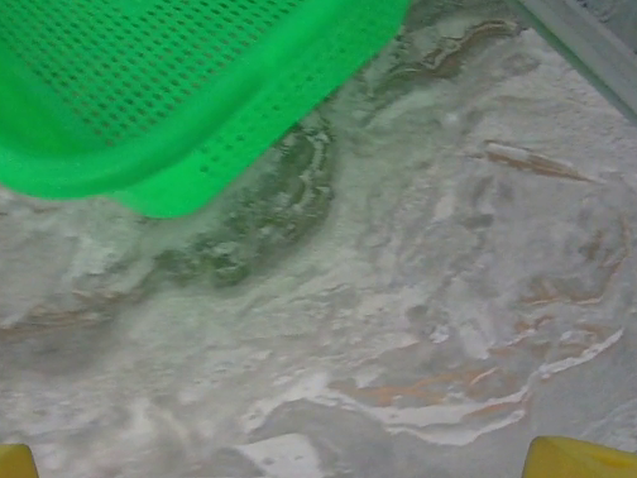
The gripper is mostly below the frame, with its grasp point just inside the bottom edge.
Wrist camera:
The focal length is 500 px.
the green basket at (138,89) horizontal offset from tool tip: 83 millimeters to the left
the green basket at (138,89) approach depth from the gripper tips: 247 millimeters
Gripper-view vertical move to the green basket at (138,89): up
